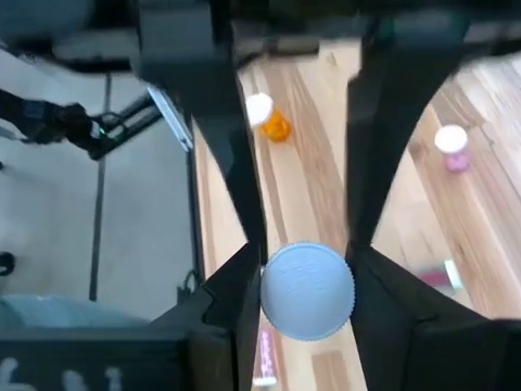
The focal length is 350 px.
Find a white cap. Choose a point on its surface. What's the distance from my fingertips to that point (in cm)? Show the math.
Where the fingertips would meet: pixel (298, 257), depth ≈ 10.9 cm
White cap: pixel (307, 282), depth ≈ 9.4 cm
Forward = object depth - fingertip depth = 9.4 - 10.9 = -1.5 cm
Right of the fingertips ≈ 0.1 cm
Down from the fingertips ≈ 0.4 cm
Straight-line distance = √(forward² + right² + down²) = √((-1.5)² + 0.1² + 0.4²) = 1.6 cm
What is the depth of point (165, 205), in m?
1.907
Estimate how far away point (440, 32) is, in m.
0.108
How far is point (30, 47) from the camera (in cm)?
9.7
